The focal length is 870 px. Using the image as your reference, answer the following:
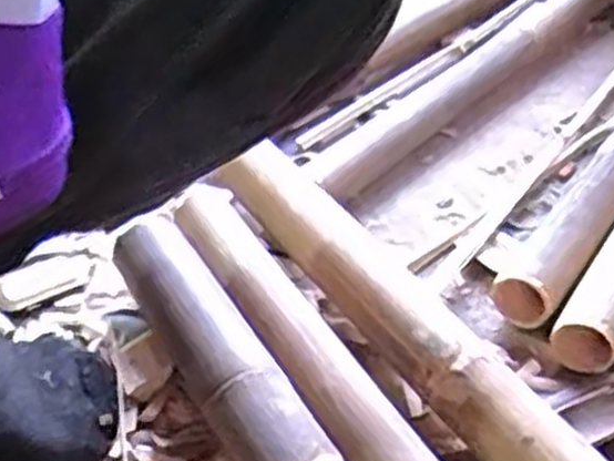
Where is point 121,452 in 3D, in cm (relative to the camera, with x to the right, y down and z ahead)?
(-12.1, 14.5, 57.9)

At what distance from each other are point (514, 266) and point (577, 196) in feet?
0.35

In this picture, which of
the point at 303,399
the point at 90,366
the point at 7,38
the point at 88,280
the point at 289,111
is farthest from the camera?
the point at 88,280

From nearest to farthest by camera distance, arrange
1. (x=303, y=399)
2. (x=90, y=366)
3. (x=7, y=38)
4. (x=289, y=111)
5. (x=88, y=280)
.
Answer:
(x=7, y=38) → (x=289, y=111) → (x=303, y=399) → (x=90, y=366) → (x=88, y=280)

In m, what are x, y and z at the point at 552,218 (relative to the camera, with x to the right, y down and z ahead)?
(0.207, -0.010, 0.725)

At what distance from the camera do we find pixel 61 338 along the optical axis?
26.05 inches

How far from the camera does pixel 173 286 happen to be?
627 mm

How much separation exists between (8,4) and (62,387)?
1.258 feet

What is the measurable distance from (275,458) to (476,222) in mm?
330

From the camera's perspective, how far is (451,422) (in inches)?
21.98

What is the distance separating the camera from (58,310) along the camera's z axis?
26.90 inches

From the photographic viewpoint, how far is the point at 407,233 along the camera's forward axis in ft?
2.55

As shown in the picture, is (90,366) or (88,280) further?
(88,280)

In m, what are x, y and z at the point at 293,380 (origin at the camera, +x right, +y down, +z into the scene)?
(-0.009, 0.098, 0.573)

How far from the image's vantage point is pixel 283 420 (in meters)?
0.53

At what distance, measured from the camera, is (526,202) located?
810 mm

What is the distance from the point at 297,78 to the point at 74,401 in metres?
0.27

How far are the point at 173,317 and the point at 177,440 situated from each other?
0.08 meters

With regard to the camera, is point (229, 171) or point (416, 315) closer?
point (416, 315)

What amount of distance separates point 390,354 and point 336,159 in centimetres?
28.8

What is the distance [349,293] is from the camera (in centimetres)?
62.7

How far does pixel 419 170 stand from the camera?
33.71 inches
